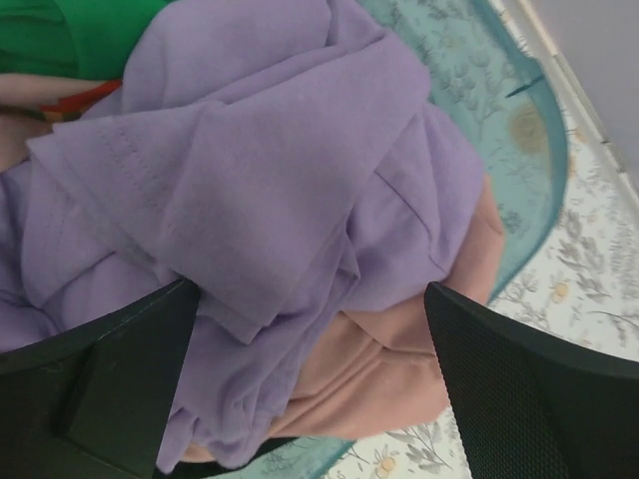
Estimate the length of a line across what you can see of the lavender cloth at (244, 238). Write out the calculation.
Real size ~ 12.9 cm
Opposite edges: (106, 99), (327, 322)
Size in pixels = sqrt((327 - 106)**2 + (322 - 99)**2) = 314 px
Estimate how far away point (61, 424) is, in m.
0.072
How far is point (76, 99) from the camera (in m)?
0.150
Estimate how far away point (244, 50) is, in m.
0.147
